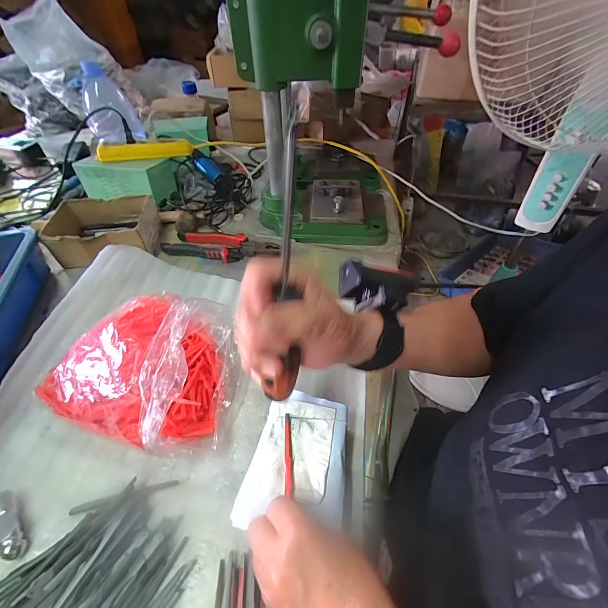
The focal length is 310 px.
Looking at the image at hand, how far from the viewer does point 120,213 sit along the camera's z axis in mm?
614

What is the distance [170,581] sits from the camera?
10.73 inches

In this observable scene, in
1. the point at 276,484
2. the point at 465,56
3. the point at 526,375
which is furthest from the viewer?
the point at 465,56

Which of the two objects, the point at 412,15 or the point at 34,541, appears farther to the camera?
the point at 412,15

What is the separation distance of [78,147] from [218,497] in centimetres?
101.6

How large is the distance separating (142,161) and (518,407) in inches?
29.19

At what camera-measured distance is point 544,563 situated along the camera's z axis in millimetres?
167

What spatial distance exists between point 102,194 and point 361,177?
1.852 ft

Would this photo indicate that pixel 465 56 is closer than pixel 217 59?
Yes

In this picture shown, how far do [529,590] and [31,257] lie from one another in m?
0.69

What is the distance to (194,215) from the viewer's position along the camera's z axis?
2.068 feet

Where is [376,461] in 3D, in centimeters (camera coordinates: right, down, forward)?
(7.9, 17.1, 34.2)

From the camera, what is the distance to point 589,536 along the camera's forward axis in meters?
0.15

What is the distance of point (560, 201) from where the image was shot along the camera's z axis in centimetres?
56.0

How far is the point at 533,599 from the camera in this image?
164mm

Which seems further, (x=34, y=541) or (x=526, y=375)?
(x=34, y=541)

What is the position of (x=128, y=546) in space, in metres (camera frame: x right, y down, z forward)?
(-0.156, 0.216, 0.279)

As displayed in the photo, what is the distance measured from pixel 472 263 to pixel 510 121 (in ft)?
3.20

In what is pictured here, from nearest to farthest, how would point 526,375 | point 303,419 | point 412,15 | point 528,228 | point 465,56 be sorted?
point 526,375 → point 303,419 → point 528,228 → point 412,15 → point 465,56

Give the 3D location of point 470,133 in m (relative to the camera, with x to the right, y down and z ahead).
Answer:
(0.734, -0.752, 1.385)

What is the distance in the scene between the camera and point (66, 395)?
0.34 m

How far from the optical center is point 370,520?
0.30m

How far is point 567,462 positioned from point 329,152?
746 mm
